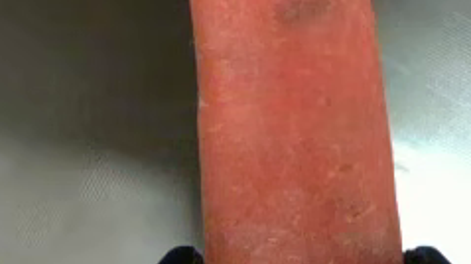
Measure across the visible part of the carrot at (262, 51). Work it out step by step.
Real size ≈ 2.3 cm
Edges: (198, 55), (375, 45)
Apparent size = √((375 - 198)² + (55 - 45)²) = 177 px
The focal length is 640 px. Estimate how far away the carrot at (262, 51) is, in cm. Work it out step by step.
Depth = focal length × real size / apparent size = 640 × 2.3 / 177 = 8.3 cm
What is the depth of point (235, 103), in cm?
8.0
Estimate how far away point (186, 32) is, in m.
0.10
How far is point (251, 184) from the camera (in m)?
0.08
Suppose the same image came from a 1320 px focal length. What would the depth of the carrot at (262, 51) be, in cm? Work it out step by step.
Depth = focal length × real size / apparent size = 1320 × 2.3 / 177 = 17.2 cm
